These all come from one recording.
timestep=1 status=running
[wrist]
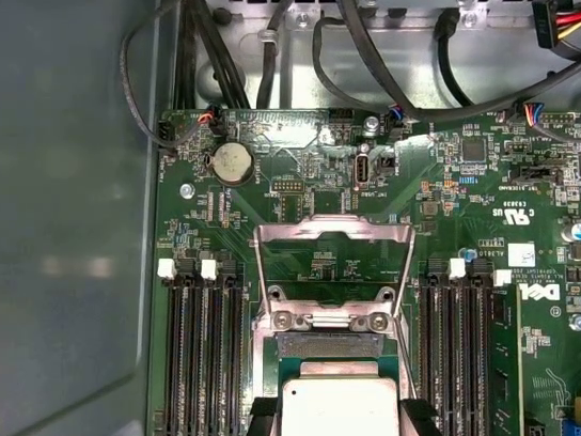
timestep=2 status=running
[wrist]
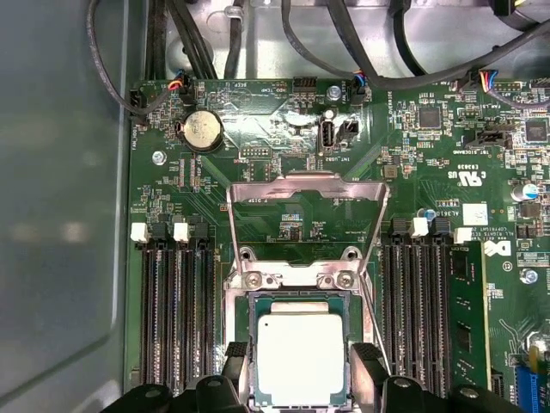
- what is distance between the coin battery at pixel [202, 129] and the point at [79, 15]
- 0.069 metres
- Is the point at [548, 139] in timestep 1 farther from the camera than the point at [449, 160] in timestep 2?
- yes
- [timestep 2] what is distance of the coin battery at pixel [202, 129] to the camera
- 0.178 metres
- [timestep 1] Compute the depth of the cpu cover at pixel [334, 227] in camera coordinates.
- 0.157 metres
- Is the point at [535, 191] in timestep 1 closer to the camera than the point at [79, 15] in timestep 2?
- no
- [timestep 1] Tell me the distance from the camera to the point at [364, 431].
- 0.144 metres
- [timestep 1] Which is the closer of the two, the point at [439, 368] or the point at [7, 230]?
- the point at [7, 230]
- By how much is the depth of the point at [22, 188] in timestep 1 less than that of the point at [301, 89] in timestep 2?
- 0.054 metres
